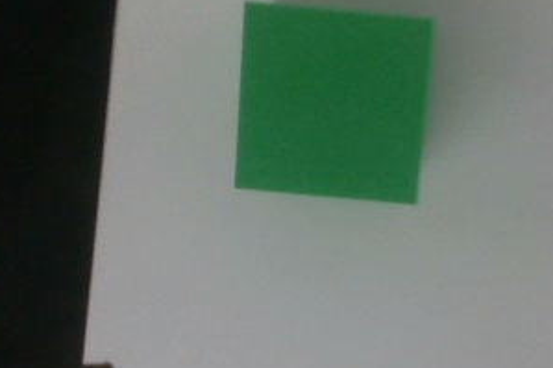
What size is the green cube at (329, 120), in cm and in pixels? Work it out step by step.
True size ≈ 4.5 cm
Opposite edges: (323, 195), (339, 11)
Size in pixels = √((339 - 323)² + (195 - 11)²) = 185 px
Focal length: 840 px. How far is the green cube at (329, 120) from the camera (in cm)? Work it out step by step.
Distance = focal length · true size / size in pixels = 840 · 4.5 / 185 = 20.4 cm
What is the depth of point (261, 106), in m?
0.205
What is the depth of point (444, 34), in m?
0.260
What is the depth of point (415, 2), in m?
0.258
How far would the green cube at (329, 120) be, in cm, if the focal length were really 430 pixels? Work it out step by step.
Distance = focal length · true size / size in pixels = 430 · 4.5 / 185 = 10.5 cm
